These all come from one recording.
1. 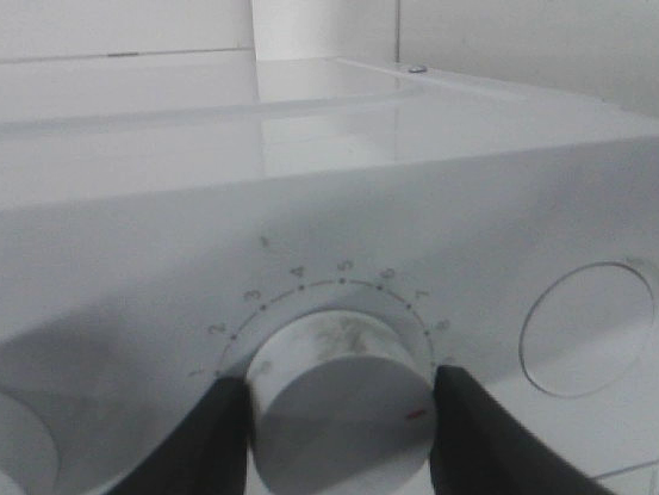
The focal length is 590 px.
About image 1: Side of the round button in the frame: right.
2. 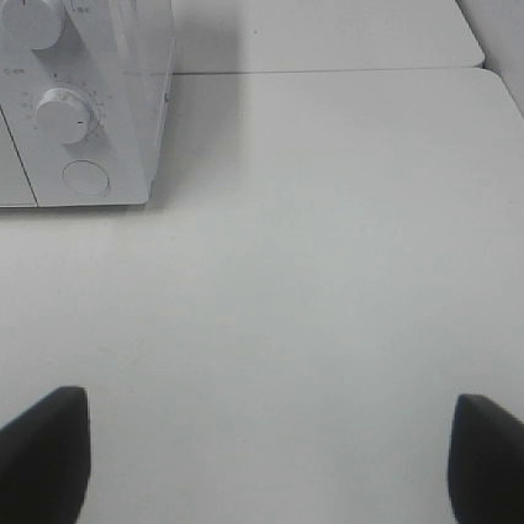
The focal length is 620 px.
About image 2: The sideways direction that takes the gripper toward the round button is left.
